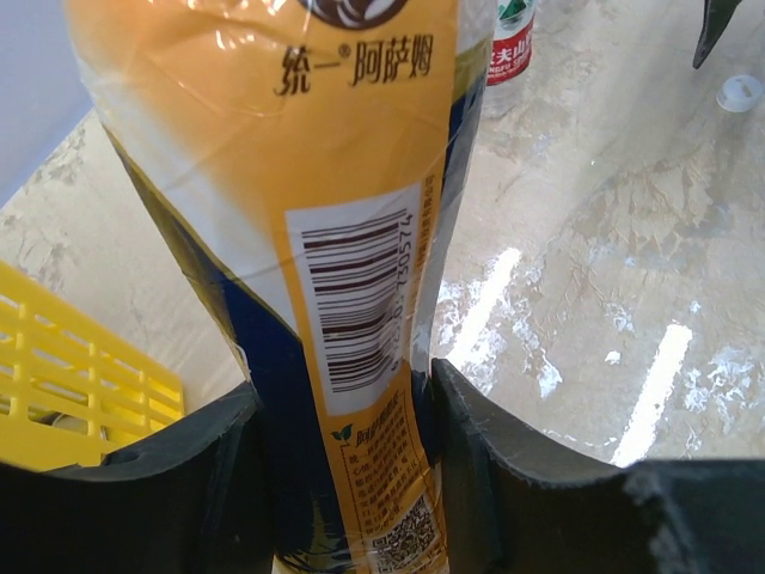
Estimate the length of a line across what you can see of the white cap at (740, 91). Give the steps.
Physical size ≈ 3.0 cm
Edge pixels: (740, 75), (740, 111)
Apparent size = 111 − 75 = 36 px
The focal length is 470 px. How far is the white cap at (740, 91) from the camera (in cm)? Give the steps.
Distance = focal length × physical size / apparent size = 470 × 3.0 / 36 = 39.2 cm
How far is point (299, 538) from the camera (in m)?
0.107
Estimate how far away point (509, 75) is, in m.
0.375
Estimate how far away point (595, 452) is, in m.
0.306
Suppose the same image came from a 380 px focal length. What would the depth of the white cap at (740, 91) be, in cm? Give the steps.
Distance = focal length × physical size / apparent size = 380 × 3.0 / 36 = 31.7 cm
